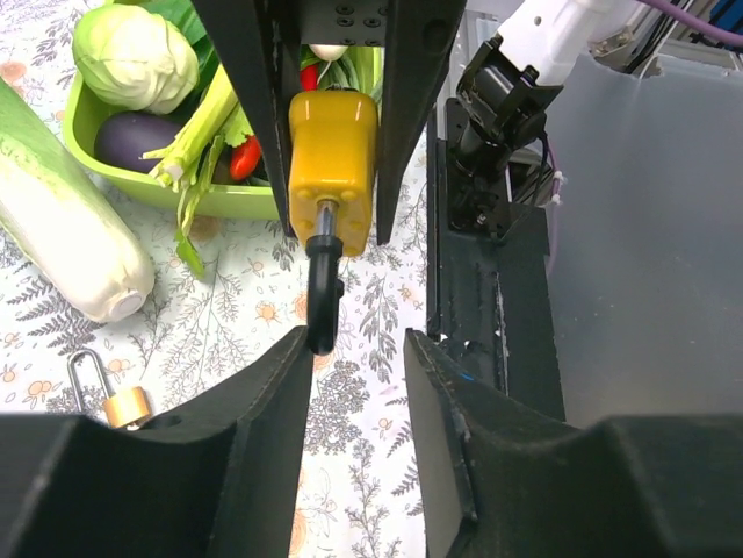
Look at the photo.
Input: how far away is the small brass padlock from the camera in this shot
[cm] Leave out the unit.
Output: 35.3
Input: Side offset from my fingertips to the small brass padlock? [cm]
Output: left by 18.2
